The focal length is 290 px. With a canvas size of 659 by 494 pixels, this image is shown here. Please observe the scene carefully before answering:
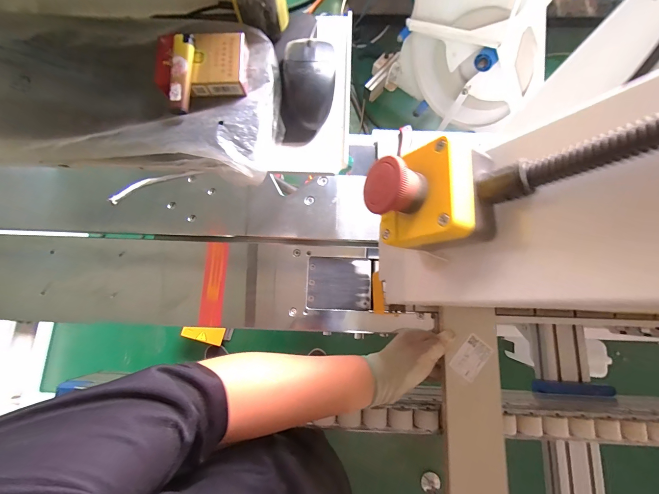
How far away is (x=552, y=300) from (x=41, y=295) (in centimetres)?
64.1

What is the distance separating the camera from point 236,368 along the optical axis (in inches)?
12.81

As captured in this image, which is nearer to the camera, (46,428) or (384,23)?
(46,428)

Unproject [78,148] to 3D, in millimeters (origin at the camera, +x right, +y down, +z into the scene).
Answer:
(-257, -101, 297)

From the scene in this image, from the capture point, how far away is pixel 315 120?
0.337m

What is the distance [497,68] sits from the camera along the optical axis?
1.054 m

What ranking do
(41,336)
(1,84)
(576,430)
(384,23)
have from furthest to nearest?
(384,23)
(41,336)
(576,430)
(1,84)

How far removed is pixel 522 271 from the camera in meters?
0.190

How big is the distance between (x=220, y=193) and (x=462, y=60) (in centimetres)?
114.5

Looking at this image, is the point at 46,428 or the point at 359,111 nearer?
the point at 46,428

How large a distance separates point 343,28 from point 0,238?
0.573m

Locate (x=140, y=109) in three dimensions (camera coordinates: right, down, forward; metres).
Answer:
(-0.207, -0.151, 0.319)

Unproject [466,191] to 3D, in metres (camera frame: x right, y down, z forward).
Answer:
(0.088, -0.035, 0.187)

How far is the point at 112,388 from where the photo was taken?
0.234 metres

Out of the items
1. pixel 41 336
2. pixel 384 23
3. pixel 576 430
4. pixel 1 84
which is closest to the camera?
pixel 1 84

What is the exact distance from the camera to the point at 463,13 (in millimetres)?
1009

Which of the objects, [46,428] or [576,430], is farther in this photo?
[576,430]

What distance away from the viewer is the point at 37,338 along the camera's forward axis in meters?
1.251

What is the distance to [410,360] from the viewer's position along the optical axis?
1.214ft

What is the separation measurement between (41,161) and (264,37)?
11.18 inches

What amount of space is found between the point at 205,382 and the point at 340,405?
0.530 feet

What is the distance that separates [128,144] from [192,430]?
0.920 ft

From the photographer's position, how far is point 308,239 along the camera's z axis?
1.539ft
